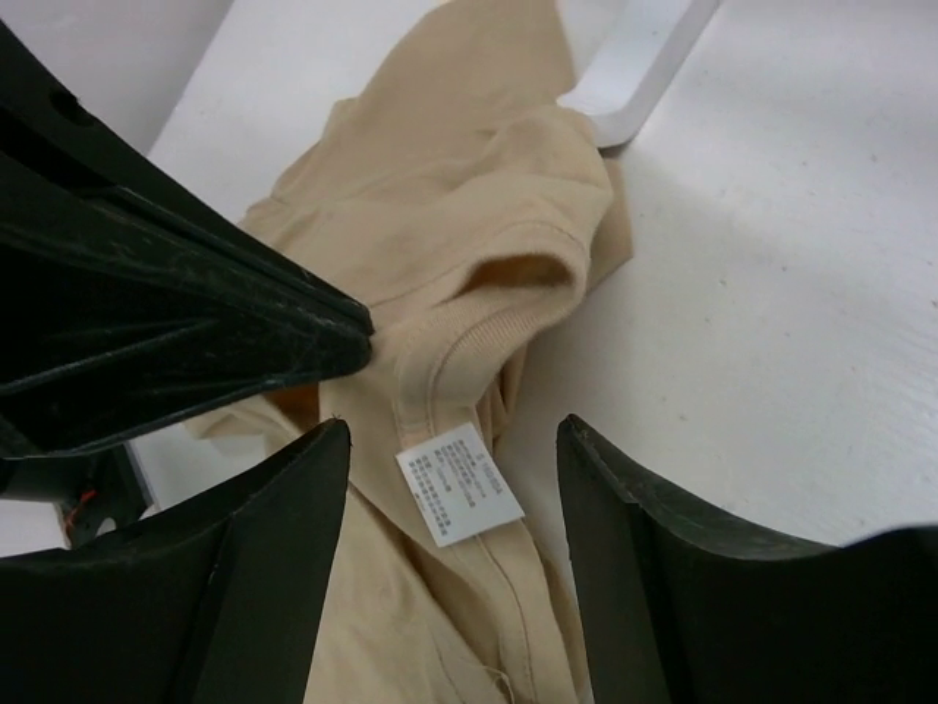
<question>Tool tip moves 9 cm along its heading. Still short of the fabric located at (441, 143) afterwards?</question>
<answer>Yes</answer>
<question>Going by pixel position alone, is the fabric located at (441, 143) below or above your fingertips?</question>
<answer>Above</answer>
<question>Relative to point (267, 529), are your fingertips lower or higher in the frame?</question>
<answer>Higher</answer>
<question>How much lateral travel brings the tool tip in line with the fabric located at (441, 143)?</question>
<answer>Left by 1.0 cm</answer>
